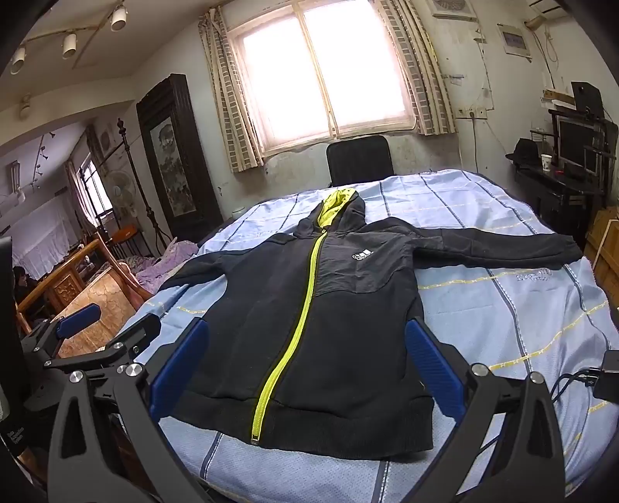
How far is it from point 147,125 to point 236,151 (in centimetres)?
103.6

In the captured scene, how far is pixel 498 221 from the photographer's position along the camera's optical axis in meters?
0.394

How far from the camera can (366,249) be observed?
0.424 meters

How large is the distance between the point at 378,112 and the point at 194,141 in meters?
1.428

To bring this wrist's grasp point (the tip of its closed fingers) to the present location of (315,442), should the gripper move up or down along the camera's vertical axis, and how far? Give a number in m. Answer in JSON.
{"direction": "down", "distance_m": 0.130}

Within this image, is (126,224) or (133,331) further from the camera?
(126,224)

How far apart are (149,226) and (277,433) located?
8.621 ft

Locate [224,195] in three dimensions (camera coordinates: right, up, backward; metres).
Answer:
(-0.710, 0.498, -1.924)

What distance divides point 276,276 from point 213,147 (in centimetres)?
172.2

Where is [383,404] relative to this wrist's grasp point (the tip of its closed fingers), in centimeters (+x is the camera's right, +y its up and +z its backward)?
(6.9, -10.2, -4.9)

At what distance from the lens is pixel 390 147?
1.392 m

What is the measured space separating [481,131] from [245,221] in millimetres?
1564

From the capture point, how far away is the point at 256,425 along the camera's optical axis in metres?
0.181

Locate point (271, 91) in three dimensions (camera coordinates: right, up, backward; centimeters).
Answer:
(-25.5, 117.7, -141.9)

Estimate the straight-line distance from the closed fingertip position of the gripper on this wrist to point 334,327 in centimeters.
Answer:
17.6

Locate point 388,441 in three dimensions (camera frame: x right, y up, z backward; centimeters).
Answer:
(6.7, -15.4, -14.1)

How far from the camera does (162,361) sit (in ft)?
0.244

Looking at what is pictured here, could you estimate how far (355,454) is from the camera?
0.143m

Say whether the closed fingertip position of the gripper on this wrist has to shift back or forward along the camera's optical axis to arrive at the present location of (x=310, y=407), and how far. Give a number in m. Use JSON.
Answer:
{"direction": "forward", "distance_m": 0.063}

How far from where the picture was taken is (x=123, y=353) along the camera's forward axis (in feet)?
0.320

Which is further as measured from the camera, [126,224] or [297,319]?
[126,224]

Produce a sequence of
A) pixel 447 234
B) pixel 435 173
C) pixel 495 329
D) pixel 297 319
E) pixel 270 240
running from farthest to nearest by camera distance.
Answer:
1. pixel 435 173
2. pixel 270 240
3. pixel 447 234
4. pixel 297 319
5. pixel 495 329

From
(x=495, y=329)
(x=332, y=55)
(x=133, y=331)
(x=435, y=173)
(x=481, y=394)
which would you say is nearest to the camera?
(x=481, y=394)

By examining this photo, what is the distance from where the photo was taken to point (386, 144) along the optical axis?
136.6 centimetres

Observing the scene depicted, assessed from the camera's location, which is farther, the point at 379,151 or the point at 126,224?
the point at 126,224

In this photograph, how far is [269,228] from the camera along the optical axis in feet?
2.329

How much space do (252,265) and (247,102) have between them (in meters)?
1.475
